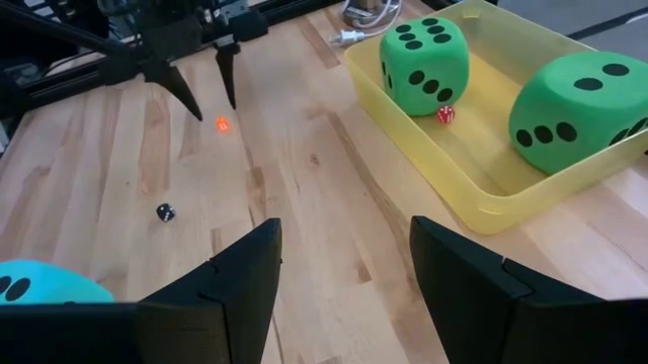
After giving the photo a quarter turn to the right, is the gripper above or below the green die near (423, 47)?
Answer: above
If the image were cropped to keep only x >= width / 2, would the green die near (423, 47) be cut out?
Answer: no
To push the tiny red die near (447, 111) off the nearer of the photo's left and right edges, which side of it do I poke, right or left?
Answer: left
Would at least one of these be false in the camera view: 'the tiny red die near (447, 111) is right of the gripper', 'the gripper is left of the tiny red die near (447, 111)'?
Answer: no
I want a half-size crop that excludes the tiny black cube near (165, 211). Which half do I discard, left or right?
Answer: left
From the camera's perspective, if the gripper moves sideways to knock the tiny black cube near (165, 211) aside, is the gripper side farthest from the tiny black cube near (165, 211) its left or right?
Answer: right
